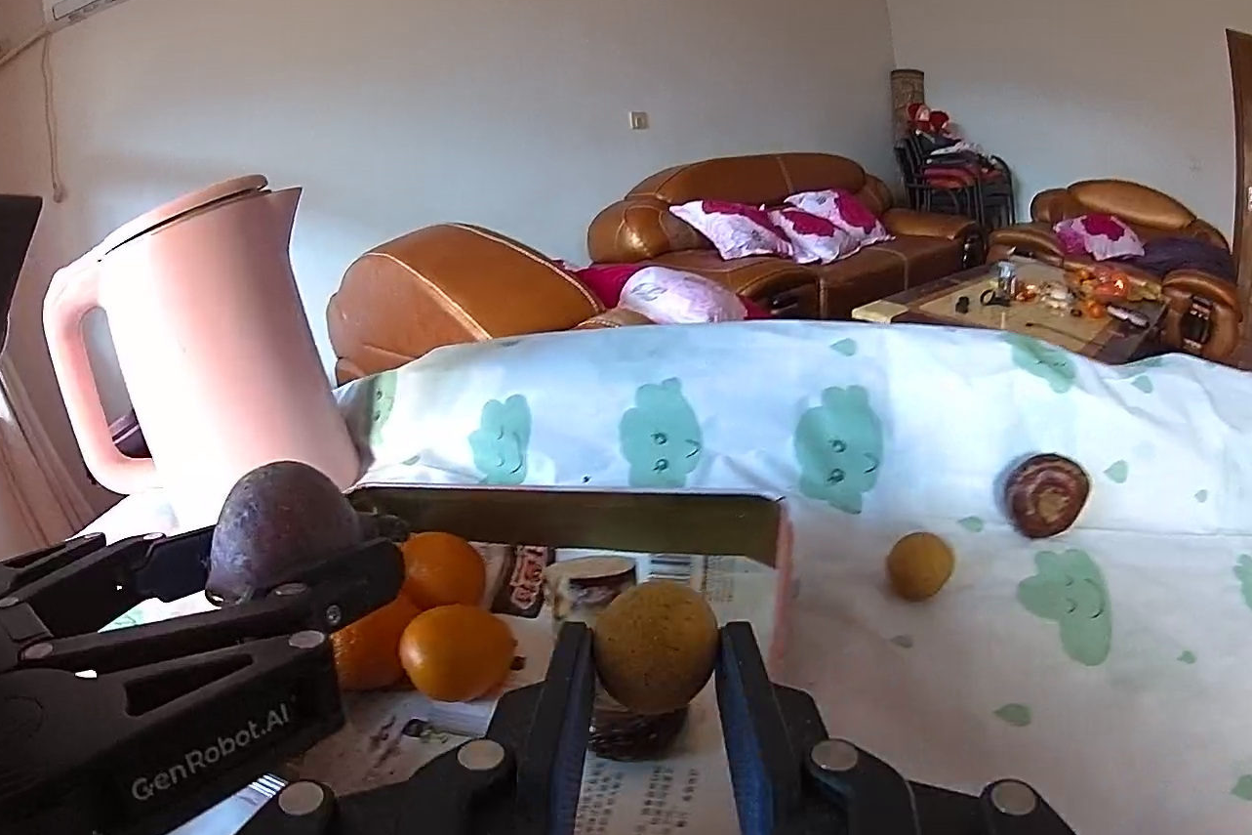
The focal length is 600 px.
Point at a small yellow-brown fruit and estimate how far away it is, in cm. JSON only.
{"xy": [656, 640], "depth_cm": 11.1}
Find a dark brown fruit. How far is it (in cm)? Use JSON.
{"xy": [288, 516], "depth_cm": 13.4}
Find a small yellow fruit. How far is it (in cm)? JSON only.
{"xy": [922, 561], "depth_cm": 20.9}
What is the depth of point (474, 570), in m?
0.230
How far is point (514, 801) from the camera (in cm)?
7.1
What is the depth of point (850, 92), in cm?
321.4
